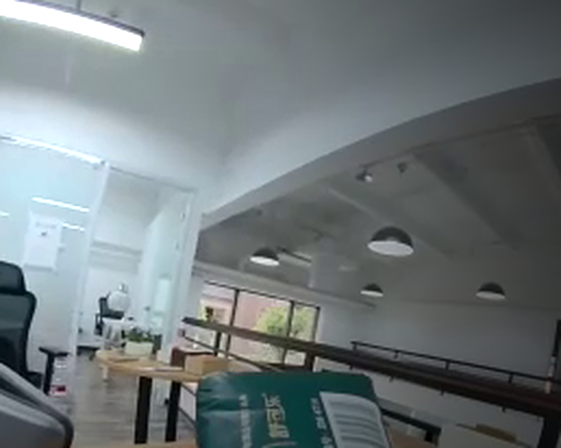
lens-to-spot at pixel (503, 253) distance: 551 cm
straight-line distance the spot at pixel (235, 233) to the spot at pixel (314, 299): 194 cm
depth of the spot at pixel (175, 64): 362 cm
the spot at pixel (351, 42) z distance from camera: 250 cm
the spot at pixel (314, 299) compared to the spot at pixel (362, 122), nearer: the spot at pixel (362, 122)
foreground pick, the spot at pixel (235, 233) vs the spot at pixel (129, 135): the spot at pixel (129, 135)
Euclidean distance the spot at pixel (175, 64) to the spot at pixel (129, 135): 91 cm
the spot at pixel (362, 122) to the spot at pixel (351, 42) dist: 93 cm
